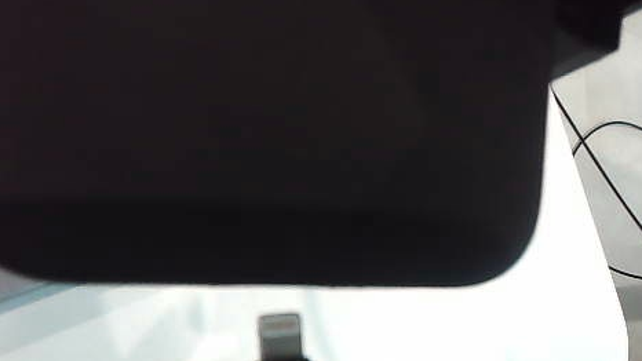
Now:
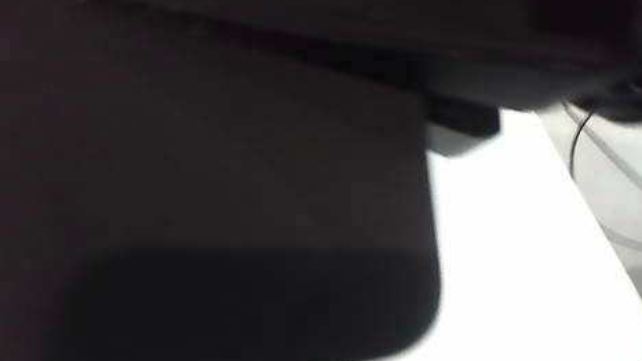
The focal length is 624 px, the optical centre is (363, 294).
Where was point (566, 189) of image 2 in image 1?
[575, 200]
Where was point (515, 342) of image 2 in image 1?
[501, 342]
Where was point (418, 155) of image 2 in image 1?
moved
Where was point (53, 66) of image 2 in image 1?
out of view
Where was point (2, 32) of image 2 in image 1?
out of view
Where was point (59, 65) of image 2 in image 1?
out of view
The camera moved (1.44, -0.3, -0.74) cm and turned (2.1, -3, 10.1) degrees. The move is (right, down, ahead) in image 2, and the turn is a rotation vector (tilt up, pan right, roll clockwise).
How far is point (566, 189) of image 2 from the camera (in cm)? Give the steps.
Match in image 1: (575, 200)
Lens distortion: small
With the camera's turn undone = (575, 200) rotated by (-2.1, 3, -10.1) degrees = (592, 183)
Parallax in x = 592 - 566 = 26 px
Pixels from centre = 592 - 363 = 229 px
Depth = (focal length × move right - pixels from centre × move ahead) / parallax = (624 × 1.44 - 229 × (-0.74)) / 26 = (898.56 - (-169.46)) / 26 = 1068.02 / 26 = 41.1 cm
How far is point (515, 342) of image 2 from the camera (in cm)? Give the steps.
Match in image 1: (501, 342)
Lens distortion: small
With the camera's turn undone = (501, 342) rotated by (-2.1, 3, -10.1) degrees = (544, 337)
Parallax in x = 544 - 515 = 29 px
Pixels from centre = 544 - 363 = 181 px
Depth = (focal length × move right - pixels from centre × move ahead) / parallax = (624 × 1.44 - 181 × (-0.74)) / 29 = (898.56 - (-133.94)) / 29 = 1032.5 / 29 = 35.6 cm
